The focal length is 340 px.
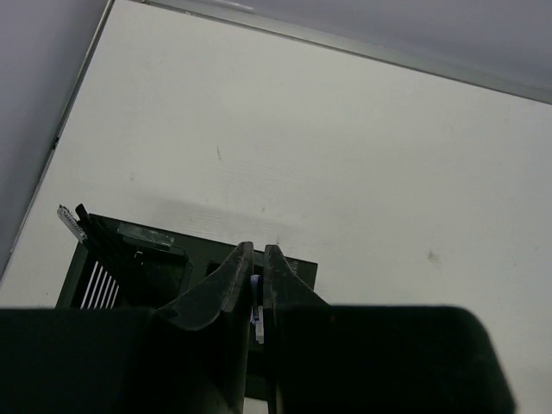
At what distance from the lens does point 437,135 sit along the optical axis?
449 millimetres

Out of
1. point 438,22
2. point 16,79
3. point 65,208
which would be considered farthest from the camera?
point 438,22

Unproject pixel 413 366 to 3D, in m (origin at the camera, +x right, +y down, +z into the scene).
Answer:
(0.013, 0.014, 0.030)

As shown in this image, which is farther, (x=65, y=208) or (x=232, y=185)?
(x=232, y=185)

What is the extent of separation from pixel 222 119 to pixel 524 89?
44.1 cm

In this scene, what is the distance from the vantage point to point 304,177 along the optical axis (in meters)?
0.420

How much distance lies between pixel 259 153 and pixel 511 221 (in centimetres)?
33.4

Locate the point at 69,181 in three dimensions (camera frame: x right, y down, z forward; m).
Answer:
(-0.241, -0.036, 0.396)

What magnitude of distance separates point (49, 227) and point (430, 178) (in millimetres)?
466

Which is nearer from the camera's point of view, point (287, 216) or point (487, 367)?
point (487, 367)

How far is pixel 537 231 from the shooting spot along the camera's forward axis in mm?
427

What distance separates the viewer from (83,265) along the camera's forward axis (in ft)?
0.827

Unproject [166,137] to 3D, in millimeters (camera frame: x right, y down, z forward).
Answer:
(-132, -93, 418)

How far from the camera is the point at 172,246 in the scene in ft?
0.858

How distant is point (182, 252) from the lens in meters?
0.261

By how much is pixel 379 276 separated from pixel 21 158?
448mm

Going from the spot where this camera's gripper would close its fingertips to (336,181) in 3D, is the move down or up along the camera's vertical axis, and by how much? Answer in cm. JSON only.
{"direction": "up", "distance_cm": 5.5}

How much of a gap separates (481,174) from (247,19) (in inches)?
15.21

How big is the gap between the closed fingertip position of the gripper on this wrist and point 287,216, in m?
0.259

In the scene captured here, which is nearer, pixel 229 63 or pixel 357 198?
pixel 357 198

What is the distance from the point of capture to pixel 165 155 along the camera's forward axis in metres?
0.413

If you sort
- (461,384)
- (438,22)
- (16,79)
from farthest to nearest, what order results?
1. (438,22)
2. (16,79)
3. (461,384)

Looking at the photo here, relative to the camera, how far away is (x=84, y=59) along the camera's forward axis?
44.2 cm

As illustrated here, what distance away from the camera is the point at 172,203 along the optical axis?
0.400 m

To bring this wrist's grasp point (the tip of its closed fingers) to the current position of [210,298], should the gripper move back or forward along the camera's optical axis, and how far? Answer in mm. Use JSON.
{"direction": "back", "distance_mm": 64}

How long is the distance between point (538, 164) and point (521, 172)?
3.0 cm

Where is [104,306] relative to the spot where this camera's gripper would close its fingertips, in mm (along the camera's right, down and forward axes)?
(-146, 68, 152)
